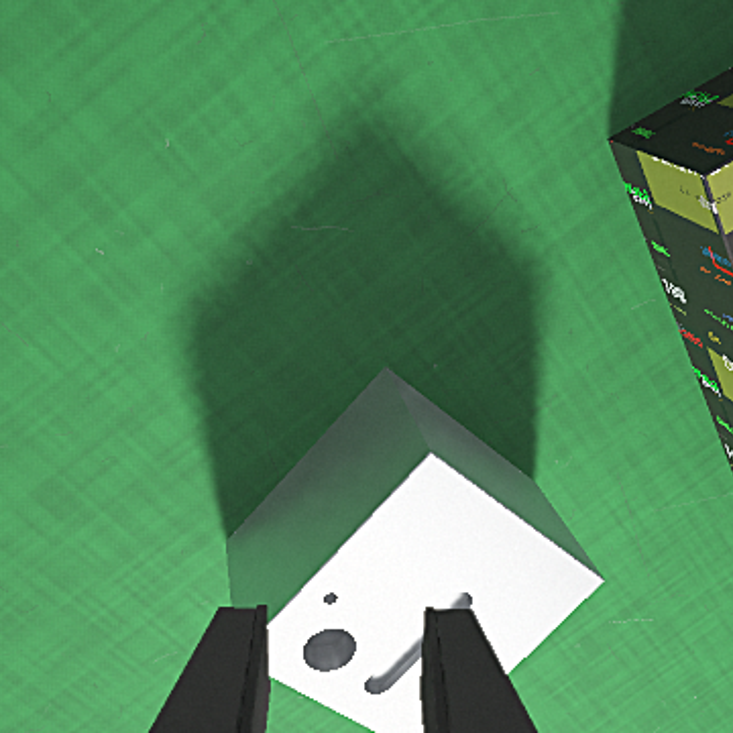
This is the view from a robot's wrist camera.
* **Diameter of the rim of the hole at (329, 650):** 2 cm
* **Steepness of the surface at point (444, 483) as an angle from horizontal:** 0°
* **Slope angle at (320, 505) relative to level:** 90°
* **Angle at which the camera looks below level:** 63°
